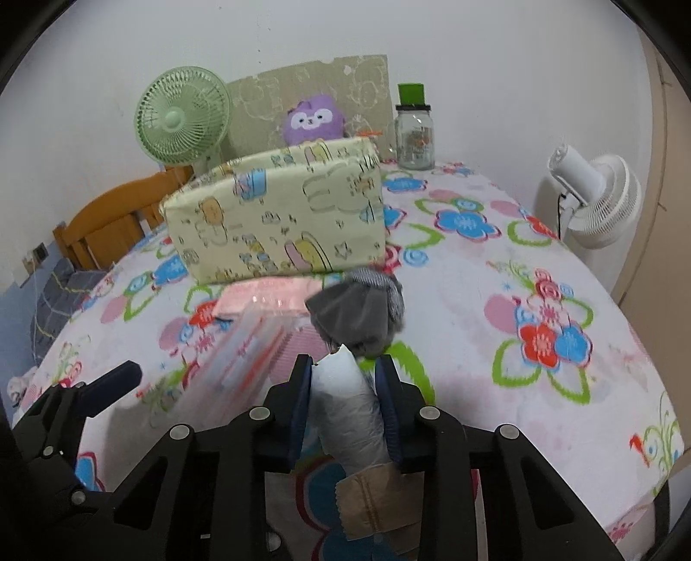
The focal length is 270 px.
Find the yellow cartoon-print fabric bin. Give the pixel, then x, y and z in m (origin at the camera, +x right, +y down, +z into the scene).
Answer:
(277,219), at (-0.052, -0.060, 0.199)

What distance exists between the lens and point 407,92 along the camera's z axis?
0.391m

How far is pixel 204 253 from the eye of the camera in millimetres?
218

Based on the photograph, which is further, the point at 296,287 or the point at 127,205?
the point at 127,205

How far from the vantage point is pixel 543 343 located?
0.144 m

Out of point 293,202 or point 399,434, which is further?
point 293,202

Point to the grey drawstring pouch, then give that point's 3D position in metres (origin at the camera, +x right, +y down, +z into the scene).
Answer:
[356, 313], at (0.007, 0.010, 0.152)

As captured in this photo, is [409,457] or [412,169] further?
[412,169]

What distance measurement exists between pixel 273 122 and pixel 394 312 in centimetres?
62.6

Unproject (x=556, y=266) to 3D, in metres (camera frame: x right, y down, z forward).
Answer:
(0.214, -0.030, 0.203)

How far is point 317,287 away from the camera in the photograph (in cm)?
21.6

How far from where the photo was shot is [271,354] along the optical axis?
0.165 metres

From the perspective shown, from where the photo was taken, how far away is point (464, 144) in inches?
21.74

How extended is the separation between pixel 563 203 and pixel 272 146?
0.760 metres

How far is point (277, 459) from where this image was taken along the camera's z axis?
0.063 m

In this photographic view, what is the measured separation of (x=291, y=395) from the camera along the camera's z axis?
88 millimetres

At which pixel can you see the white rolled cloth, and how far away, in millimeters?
[350,414], 97 millimeters

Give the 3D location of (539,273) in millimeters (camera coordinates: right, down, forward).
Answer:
(182, -21, 198)

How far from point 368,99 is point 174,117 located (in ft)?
1.418

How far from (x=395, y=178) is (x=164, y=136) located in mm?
457
